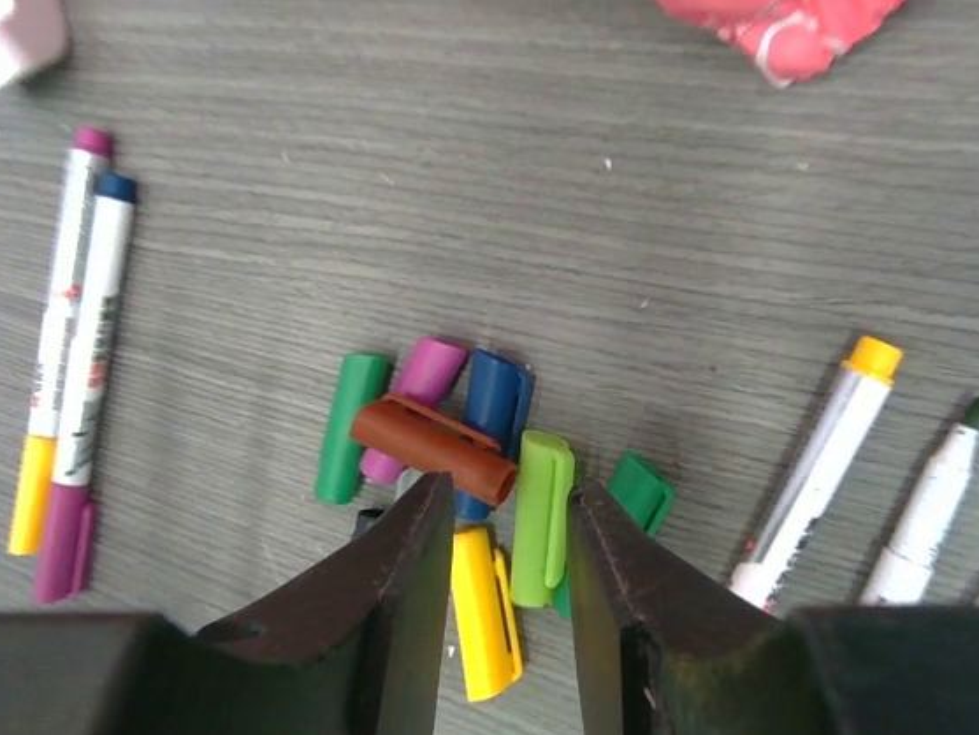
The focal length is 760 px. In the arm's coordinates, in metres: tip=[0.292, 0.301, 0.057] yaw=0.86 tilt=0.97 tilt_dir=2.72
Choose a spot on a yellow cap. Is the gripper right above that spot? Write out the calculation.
Yellow cap: pixel (34, 484)
Spot straight below the gripper: (556, 483)
Offset right in the picture ≈ -0.181 m
Offset up in the picture ≈ -0.006 m
Picture right, in the arm's axes = (cos(yaw), sin(yaw)) = (cos(0.86), sin(0.86)) = (0.652, 0.758)
Picture up, in the arm's axes = (-sin(yaw), cos(yaw)) = (-0.758, 0.652)
Move = offset right × picture right + offset up × picture up = -0.181 × (0.652, 0.758) + (-0.006) × (-0.758, 0.652) = (-0.113, -0.141) m
Target = tip + move = (0.292, 0.301) + (-0.113, -0.141) = (0.179, 0.160) m
Distance to move = √((-0.113)² + (-0.141)²) = 0.181 m
Lined up (within 0.02 m)? 0.181 ≥ 0.02, so no
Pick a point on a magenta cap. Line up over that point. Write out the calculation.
Magenta cap: pixel (433, 364)
Spot straight below the gripper: (556, 483)
Offset right in the picture ≈ -0.033 m
Offset up in the picture ≈ 0.029 m
Picture right, in the arm's axes = (cos(yaw), sin(yaw)) = (cos(0.86), sin(0.86)) = (0.652, 0.758)
Picture up, in the arm's axes = (-sin(yaw), cos(yaw)) = (-0.758, 0.652)
Move = offset right × picture right + offset up × picture up = -0.033 × (0.652, 0.758) + 0.029 × (-0.758, 0.652) = (-0.043, -0.006) m
Target = tip + move = (0.292, 0.301) + (-0.043, -0.006) = (0.249, 0.295) m
Distance to move = √((-0.043)² + (-0.006)²) = 0.043 m
Lined up to begin with (within 0.02 m)? 0.043 ≥ 0.02, so no
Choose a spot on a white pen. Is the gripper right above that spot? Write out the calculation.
White pen: pixel (909, 554)
Spot straight below the gripper: (556, 483)
Offset right in the picture ≈ 0.074 m
Offset up in the picture ≈ -0.013 m
Picture right, in the arm's axes = (cos(yaw), sin(yaw)) = (cos(0.86), sin(0.86)) = (0.652, 0.758)
Picture up, in the arm's axes = (-sin(yaw), cos(yaw)) = (-0.758, 0.652)
Move = offset right × picture right + offset up × picture up = 0.074 × (0.652, 0.758) + (-0.013) × (-0.758, 0.652) = (0.058, 0.048) m
Target = tip + move = (0.292, 0.301) + (0.058, 0.048) = (0.350, 0.349) m
Distance to move = √(0.058² + 0.048²) = 0.075 m
Lined up (within 0.02 m)? 0.075 ≥ 0.02, so no
